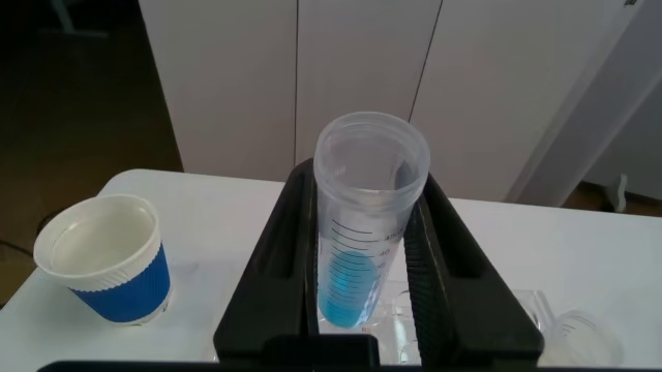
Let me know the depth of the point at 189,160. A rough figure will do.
109 cm

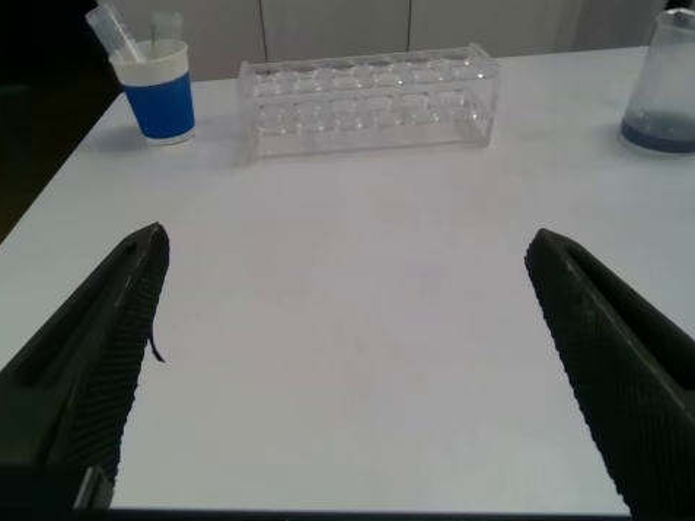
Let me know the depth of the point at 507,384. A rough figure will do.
27 cm

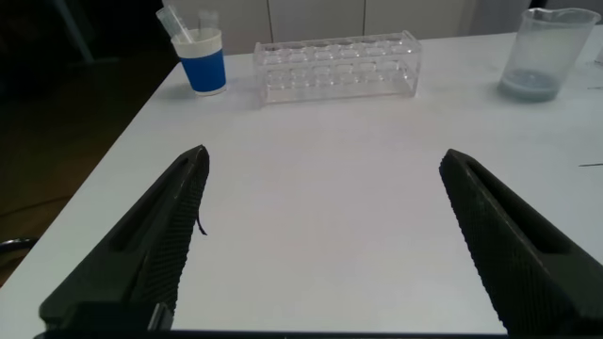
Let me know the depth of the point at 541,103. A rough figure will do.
42 cm

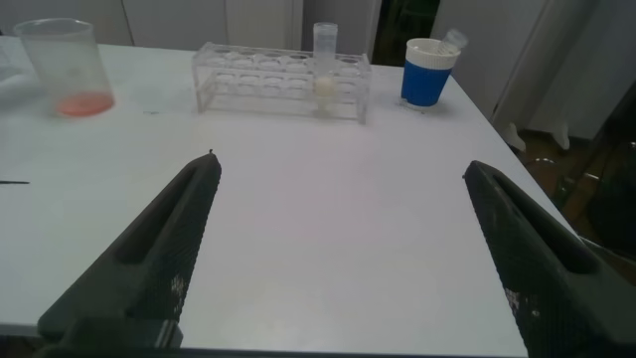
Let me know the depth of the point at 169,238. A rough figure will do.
8 cm

